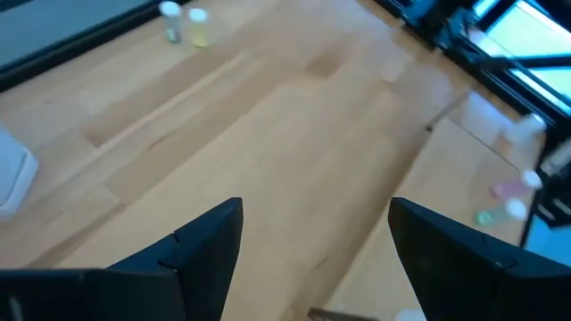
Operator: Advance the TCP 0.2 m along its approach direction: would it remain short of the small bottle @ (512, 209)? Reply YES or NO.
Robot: YES.
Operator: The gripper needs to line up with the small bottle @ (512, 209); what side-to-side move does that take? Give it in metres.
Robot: 0.288 m to the right.
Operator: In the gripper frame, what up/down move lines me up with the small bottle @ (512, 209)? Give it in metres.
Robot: 0.133 m down.
